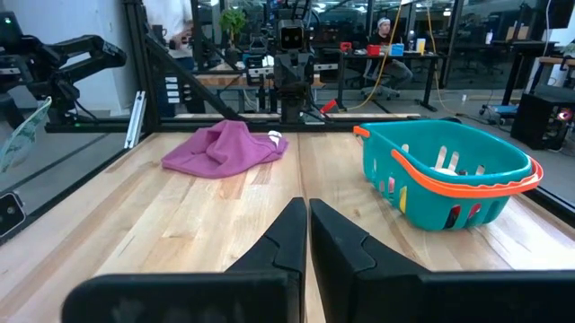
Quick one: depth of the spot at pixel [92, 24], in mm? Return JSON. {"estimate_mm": 2999}
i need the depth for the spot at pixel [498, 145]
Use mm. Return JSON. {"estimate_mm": 387}
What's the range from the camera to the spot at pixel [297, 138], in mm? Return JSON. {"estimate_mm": 712}
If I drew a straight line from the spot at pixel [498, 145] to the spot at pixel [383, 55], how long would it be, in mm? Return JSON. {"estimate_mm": 4363}
